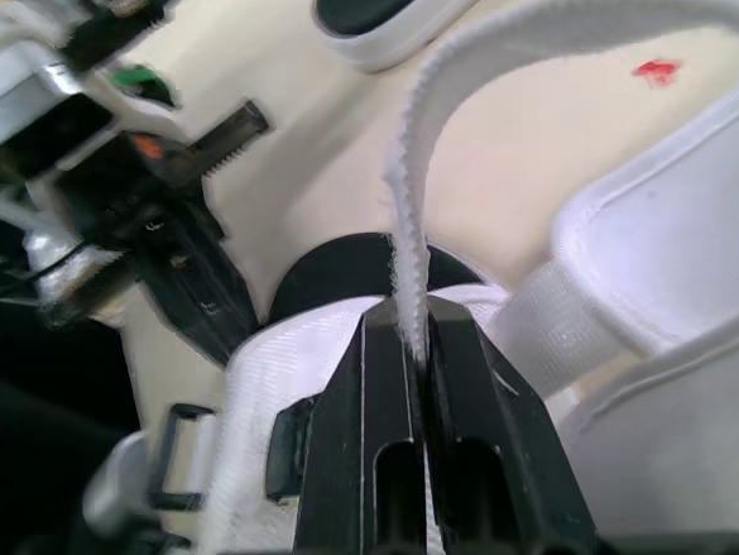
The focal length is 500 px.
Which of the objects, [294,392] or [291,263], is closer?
[294,392]

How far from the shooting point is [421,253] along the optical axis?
0.252 feet

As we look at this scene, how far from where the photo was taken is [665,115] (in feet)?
0.526

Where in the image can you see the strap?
(406,210)

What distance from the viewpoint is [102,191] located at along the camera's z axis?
176 millimetres

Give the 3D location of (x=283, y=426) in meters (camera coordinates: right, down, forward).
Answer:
(-0.023, 0.039, 0.131)

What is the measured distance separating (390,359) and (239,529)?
8.1 cm

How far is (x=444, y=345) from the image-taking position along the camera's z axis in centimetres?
7.3

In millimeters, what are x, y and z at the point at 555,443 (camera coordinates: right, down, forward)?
(24, 22, 64)

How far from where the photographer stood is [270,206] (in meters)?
0.255

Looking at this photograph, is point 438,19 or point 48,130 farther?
point 438,19

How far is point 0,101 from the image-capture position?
13.1 cm

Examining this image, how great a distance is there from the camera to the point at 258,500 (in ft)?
0.416

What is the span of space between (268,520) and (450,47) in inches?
4.40

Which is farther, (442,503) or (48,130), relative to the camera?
(48,130)

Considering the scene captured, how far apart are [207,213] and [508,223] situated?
116mm

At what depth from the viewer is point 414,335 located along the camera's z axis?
0.076 m

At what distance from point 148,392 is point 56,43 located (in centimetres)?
16.3
